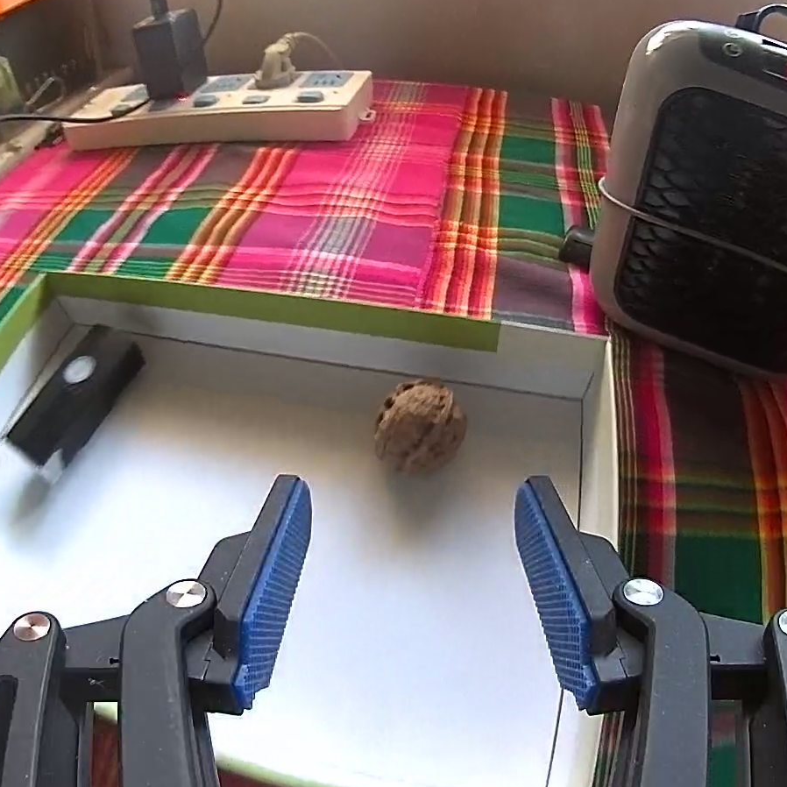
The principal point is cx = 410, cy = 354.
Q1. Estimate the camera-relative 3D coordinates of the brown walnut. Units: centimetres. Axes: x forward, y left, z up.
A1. (16.2, -0.4, -2.1)

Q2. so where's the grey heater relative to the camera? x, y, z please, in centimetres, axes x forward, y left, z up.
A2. (14.9, -11.5, 5.3)

